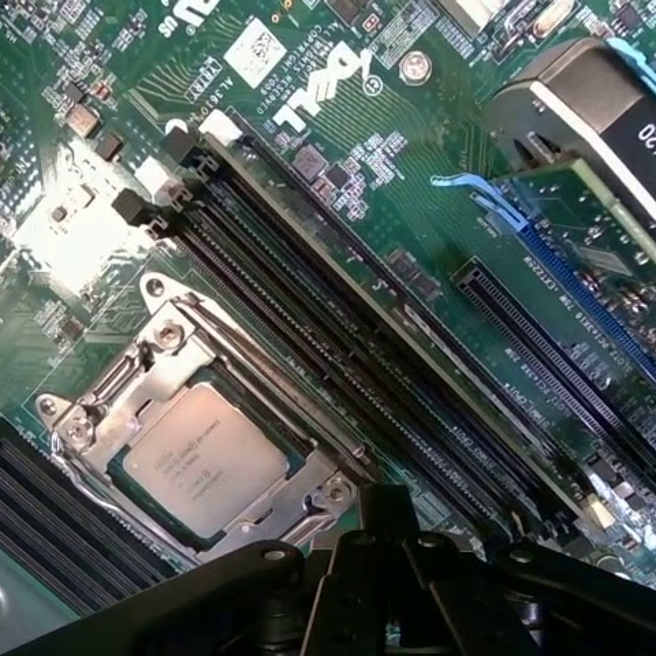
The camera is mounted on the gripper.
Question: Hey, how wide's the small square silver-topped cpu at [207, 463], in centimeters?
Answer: ~3.8 centimeters.

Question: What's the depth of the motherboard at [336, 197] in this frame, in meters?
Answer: ~0.147 meters.

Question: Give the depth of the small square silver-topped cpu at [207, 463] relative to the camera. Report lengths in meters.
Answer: ~0.164 meters.

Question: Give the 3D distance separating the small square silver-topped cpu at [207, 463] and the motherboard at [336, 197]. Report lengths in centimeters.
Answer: ~8.9 centimeters.

